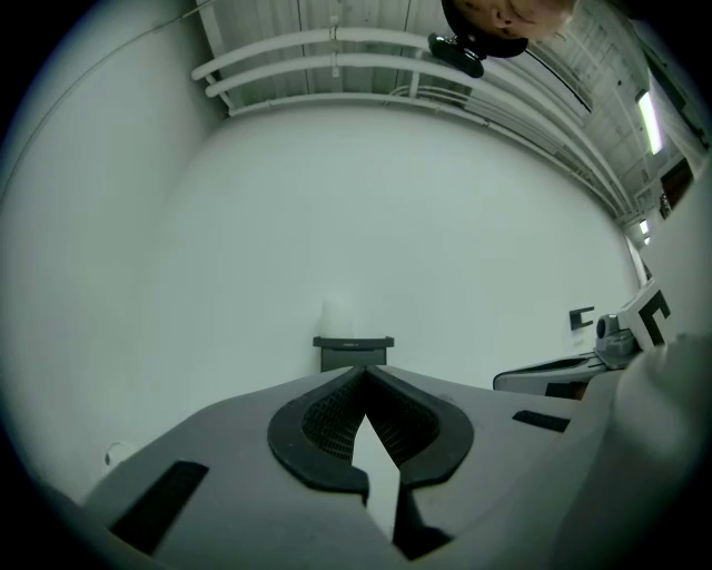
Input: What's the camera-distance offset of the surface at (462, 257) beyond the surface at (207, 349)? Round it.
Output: 5 inches.
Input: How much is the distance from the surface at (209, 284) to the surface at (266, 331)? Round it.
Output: Straight line: 11 inches.
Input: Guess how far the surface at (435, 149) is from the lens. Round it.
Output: Roughly 27 inches from the viewpoint.
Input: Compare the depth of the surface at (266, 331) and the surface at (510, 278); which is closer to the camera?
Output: Pretty sure it's the surface at (266, 331).
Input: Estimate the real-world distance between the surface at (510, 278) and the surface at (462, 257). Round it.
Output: Approximately 9 inches.
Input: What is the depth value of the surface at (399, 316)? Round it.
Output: Approximately 18 inches.
